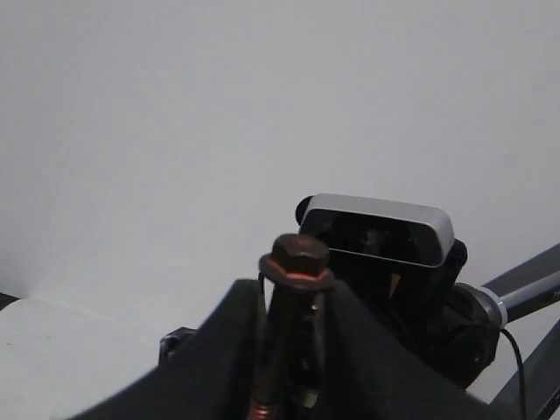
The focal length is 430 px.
1. Which is nearest the camera out of the spot at [78, 45] and the bolt at [296, 263]?
the bolt at [296, 263]
2. Which is nearest the camera out of the spot at [410, 91] and the spot at [347, 234]?
the spot at [347, 234]
3. Can you measure the spot at [502, 232] to the bolt at [296, 263]? Round it.
51 cm
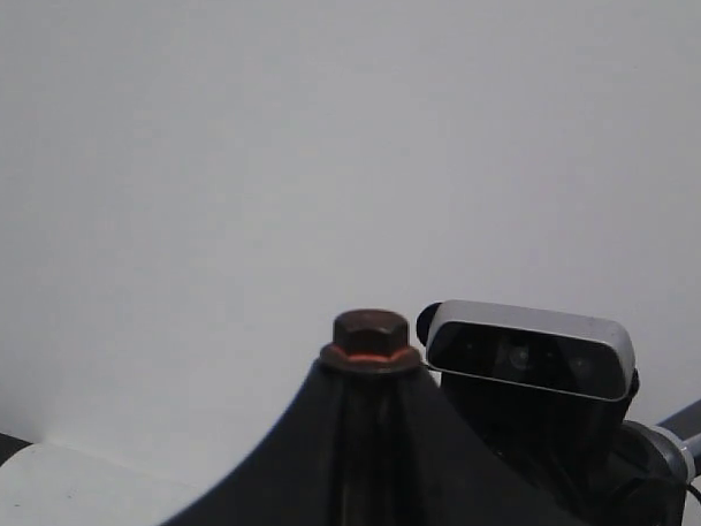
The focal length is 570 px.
4. Which is nearest the camera out of the spot at [443, 475] and the copper bolt at [371, 337]?
the spot at [443, 475]
5. Which is nearest the camera out of the spot at [191, 444] and the spot at [475, 440]?
the spot at [475, 440]
6. Can you measure the spot at [475, 440] to the copper bolt at [371, 337]? Round it.
3 cm
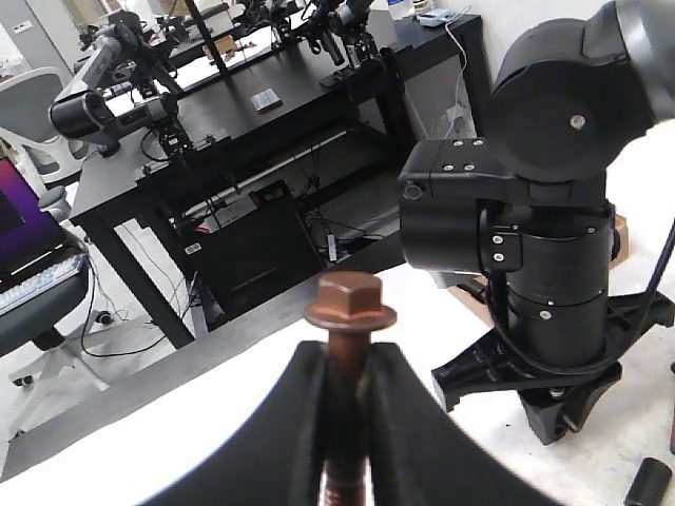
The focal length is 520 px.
7. Which is nearest the camera out of the bolt at [350, 310] and the spot at [61, 393]?
the bolt at [350, 310]
8. Which is nearest the camera out of the spot at [322, 417] and the spot at [300, 183]?
the spot at [322, 417]
9. Can you measure the spot at [61, 393] to the bolt at [350, 310]? Round it.
227 cm
